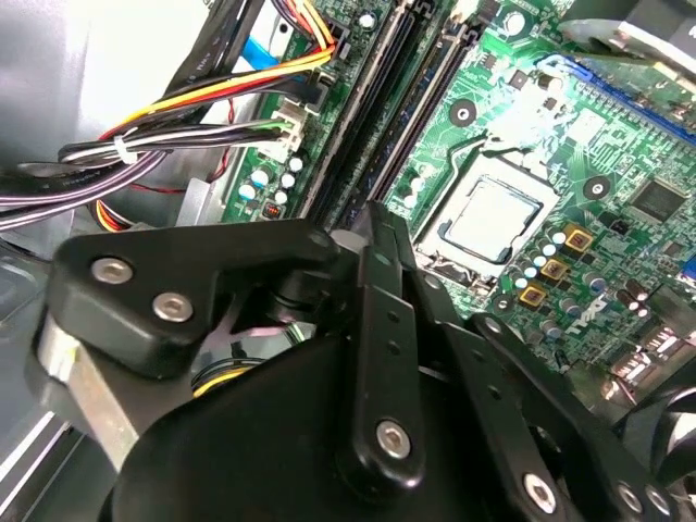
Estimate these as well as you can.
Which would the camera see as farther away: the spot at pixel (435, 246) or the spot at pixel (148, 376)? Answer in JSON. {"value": "spot at pixel (435, 246)"}
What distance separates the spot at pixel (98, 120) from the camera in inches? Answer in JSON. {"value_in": 8.4}
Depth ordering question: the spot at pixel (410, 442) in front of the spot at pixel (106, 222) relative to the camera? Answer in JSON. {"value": true}
